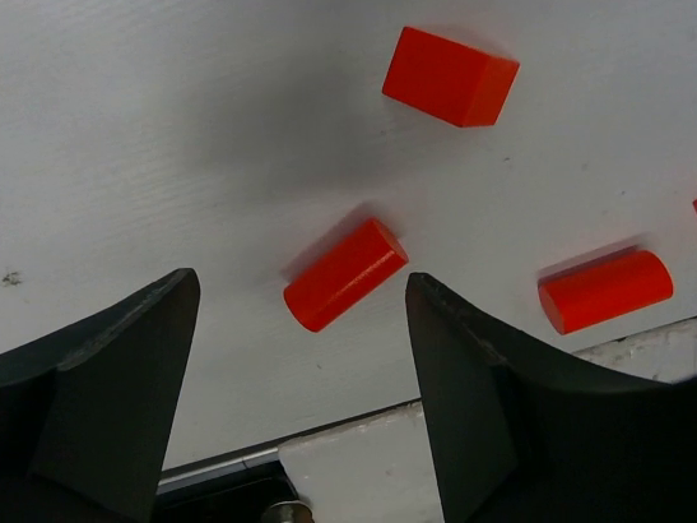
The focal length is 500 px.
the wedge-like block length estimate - 4.6 cm
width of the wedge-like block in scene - 2.5 cm
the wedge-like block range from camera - 17.0 cm
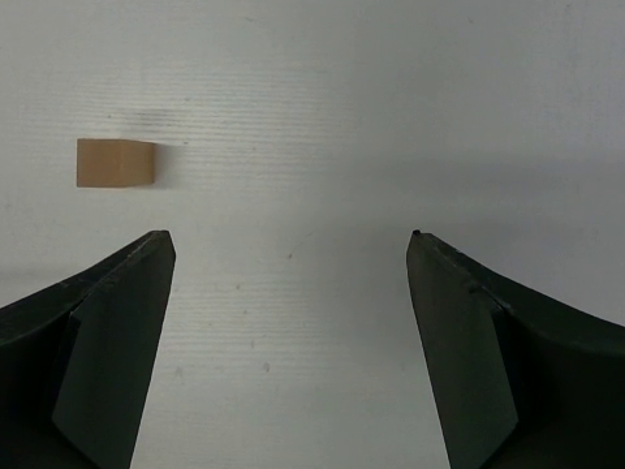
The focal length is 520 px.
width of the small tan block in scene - 2.5 cm
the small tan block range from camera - 25.6 cm
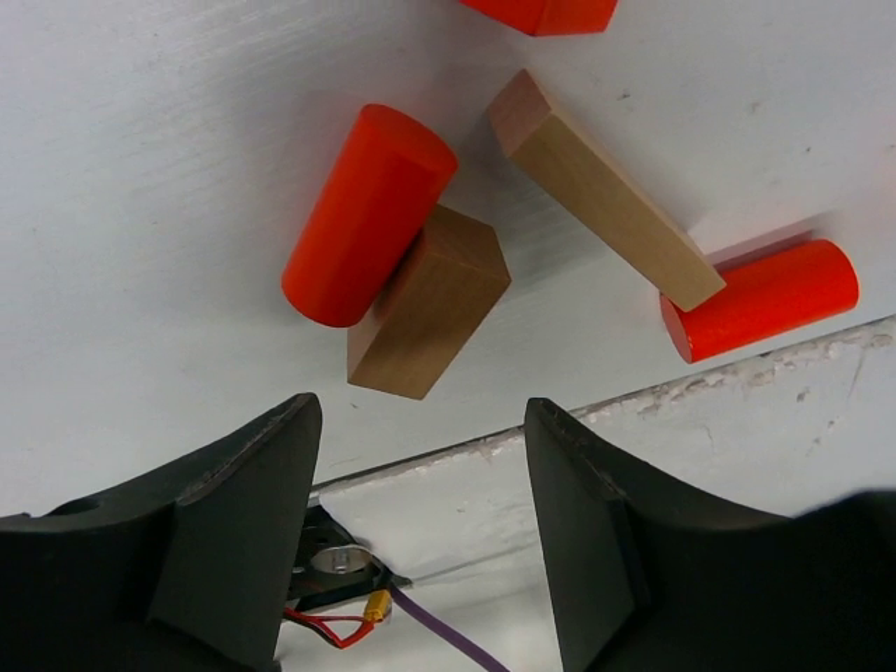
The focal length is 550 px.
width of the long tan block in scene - 1.4 cm
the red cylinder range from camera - 11.9 cm
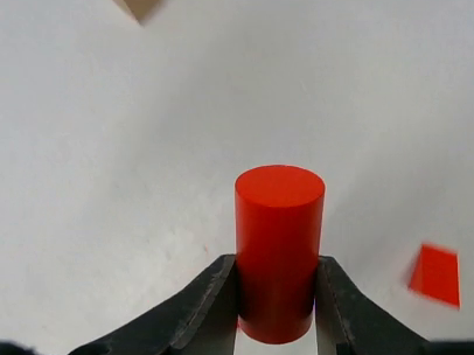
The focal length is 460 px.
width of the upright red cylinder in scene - 2.2 cm
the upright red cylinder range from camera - 11.3 cm
